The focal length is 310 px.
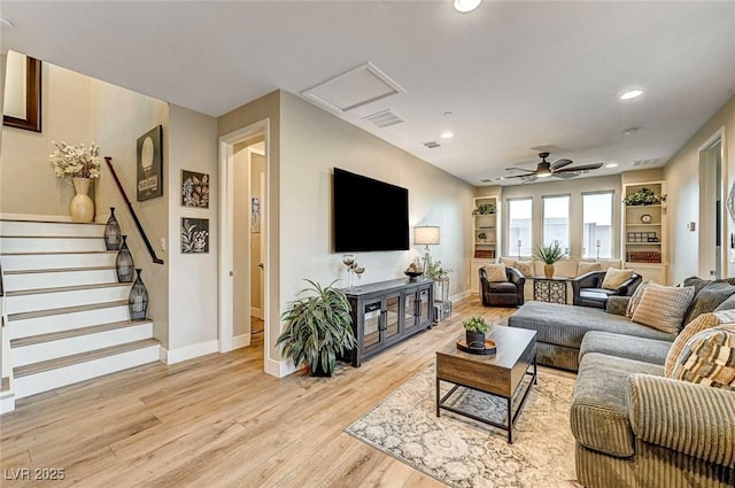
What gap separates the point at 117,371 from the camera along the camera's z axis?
3000 mm

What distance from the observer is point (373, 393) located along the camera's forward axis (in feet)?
8.64

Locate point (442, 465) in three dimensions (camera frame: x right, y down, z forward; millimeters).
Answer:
(431, 1271, 1771)

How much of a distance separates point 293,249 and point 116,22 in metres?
2.06

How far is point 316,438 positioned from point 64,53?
11.1 feet

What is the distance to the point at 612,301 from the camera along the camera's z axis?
344 centimetres

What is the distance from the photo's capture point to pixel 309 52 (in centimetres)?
235

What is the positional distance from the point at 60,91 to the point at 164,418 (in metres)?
5.23

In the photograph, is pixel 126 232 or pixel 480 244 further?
pixel 480 244

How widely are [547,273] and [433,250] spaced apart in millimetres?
2455

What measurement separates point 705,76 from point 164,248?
5.27 metres

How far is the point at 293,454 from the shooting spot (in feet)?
6.18

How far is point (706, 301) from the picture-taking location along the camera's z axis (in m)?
2.39

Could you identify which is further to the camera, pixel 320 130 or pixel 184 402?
pixel 320 130

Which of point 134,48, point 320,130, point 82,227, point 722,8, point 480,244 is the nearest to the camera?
point 722,8

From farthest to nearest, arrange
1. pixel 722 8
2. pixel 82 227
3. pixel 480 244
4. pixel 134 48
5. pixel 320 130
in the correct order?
pixel 480 244 > pixel 82 227 > pixel 320 130 > pixel 134 48 > pixel 722 8

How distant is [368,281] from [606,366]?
261 cm

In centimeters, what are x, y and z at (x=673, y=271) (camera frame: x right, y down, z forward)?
(521, 47, 526)

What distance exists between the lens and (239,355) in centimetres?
349

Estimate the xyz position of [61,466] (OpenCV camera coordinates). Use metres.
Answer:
(-1.75, 1.28, 1.77)

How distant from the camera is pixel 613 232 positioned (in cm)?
643

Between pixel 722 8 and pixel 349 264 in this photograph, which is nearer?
pixel 722 8

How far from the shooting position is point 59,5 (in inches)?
74.3
